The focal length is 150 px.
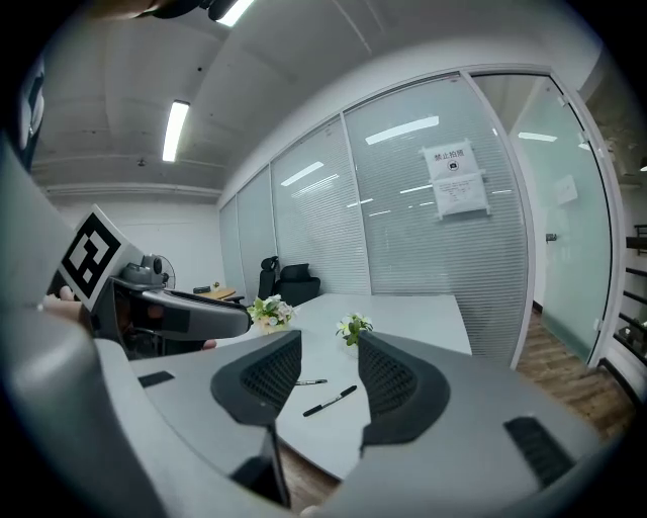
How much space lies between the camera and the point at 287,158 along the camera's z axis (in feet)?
5.233

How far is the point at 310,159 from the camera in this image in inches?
54.75

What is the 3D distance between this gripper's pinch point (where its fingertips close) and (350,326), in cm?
39.5

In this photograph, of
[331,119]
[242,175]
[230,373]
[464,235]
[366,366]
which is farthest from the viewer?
[242,175]

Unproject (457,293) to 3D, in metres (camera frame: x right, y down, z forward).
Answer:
(0.827, 0.242, 0.781)

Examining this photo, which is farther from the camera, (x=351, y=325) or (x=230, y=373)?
(x=351, y=325)

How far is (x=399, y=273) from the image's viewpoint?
3.286 feet

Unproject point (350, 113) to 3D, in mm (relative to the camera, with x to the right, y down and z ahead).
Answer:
(214, -1297, 1091)

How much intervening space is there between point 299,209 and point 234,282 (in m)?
2.169

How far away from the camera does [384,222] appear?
3.420ft

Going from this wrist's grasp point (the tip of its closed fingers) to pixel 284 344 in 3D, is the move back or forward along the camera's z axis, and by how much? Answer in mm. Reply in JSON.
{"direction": "back", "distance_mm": 23}

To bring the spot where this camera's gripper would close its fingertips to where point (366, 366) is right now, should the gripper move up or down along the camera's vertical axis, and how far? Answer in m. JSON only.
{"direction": "down", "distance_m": 0.028}

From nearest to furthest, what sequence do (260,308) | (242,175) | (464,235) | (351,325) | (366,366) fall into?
(366,366)
(351,325)
(260,308)
(464,235)
(242,175)

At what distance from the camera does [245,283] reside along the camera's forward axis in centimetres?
238.5

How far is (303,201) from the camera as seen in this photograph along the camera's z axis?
1466 millimetres

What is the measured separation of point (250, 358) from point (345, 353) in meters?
0.532

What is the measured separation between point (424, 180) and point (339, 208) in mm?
672

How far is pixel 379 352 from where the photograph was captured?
0.273ft

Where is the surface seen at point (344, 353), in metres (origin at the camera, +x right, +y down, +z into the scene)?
(0.062, 0.349, 0.489)

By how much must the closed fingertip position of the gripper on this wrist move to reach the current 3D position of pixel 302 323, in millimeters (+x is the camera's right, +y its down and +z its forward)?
(-124, 314, 680)

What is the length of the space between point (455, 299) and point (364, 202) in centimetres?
89.9

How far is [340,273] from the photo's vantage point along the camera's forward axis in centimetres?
127.3

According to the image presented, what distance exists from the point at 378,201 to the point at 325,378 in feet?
3.561

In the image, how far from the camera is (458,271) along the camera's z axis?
30.62 inches

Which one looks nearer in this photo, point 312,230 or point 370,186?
point 370,186

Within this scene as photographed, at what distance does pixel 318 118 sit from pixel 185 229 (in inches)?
132.09

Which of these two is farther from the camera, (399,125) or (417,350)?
(399,125)
